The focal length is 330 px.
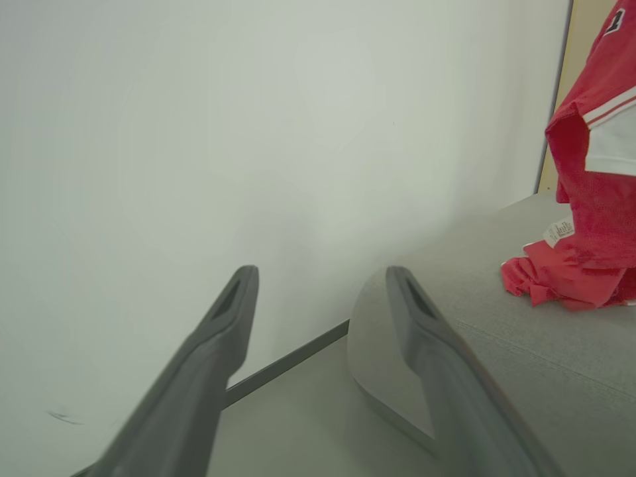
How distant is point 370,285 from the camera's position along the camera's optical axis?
0.602 m

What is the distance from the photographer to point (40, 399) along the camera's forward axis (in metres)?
0.492

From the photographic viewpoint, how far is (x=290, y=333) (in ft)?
2.635

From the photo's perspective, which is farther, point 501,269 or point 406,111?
point 406,111

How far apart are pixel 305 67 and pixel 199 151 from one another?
0.272 metres

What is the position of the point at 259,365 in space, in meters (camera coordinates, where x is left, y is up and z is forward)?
(0.135, -0.296, 0.764)

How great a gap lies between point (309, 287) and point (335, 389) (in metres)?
0.246

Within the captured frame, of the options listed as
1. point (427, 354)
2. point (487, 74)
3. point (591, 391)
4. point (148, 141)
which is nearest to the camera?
point (427, 354)

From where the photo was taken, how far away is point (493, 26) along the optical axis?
3.411ft

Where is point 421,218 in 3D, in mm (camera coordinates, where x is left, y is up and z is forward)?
(-337, 63, 1046)

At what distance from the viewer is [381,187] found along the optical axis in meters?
0.880

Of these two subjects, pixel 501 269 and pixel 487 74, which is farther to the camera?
pixel 487 74

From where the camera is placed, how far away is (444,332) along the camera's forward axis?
0.075m

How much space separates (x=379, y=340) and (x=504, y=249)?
29.0 centimetres

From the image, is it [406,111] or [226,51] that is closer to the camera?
[226,51]

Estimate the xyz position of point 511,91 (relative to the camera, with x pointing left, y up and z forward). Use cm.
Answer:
(-78.1, 59.6, 124.7)

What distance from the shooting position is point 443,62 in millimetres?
914

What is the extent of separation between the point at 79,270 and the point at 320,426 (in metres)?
0.535

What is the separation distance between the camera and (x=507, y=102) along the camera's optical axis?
1252 millimetres

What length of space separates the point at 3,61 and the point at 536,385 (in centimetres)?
75.4

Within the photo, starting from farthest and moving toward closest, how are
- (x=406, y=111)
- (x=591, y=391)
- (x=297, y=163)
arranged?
(x=406, y=111) > (x=297, y=163) > (x=591, y=391)

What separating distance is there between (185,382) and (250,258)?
24.27 inches

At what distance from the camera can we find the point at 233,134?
22.81 inches
